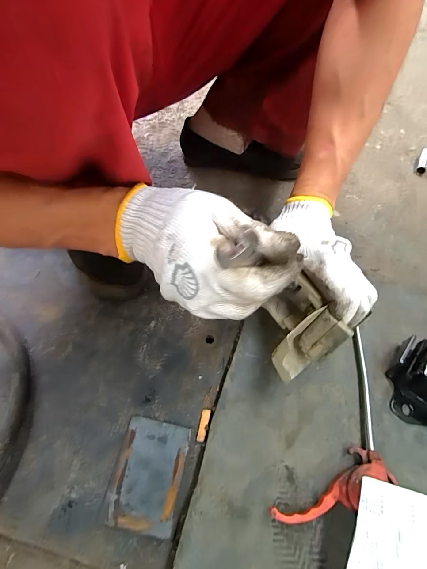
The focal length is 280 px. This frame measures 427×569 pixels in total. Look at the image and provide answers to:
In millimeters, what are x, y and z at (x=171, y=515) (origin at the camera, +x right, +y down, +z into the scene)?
(-41, 229, 282)

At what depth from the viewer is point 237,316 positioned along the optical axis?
0.812 feet

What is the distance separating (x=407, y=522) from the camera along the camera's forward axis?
0.883 ft

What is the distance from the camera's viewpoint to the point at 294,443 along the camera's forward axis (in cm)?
31.2

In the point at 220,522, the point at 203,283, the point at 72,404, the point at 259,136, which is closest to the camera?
the point at 203,283

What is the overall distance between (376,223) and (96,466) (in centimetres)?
57.7

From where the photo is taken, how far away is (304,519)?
0.265 meters

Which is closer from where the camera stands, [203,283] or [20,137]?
[20,137]

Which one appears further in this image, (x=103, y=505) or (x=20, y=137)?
(x=103, y=505)

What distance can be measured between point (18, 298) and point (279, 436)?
383 mm

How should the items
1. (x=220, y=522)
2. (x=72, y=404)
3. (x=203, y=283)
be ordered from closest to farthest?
(x=203, y=283)
(x=220, y=522)
(x=72, y=404)

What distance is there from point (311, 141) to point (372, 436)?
340mm

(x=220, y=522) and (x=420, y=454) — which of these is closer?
(x=220, y=522)

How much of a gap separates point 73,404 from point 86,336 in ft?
0.278

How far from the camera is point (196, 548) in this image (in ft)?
0.851

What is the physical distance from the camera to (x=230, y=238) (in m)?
0.212

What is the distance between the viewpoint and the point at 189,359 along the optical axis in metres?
0.370

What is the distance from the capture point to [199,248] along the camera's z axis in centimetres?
20.2

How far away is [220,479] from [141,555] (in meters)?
0.098

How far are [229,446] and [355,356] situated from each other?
0.643 ft

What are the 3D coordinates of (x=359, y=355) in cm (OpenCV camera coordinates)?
(18.8, 9.2, 36.6)

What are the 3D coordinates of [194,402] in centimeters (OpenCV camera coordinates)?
(-2.3, 14.3, 34.4)

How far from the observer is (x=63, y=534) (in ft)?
0.902
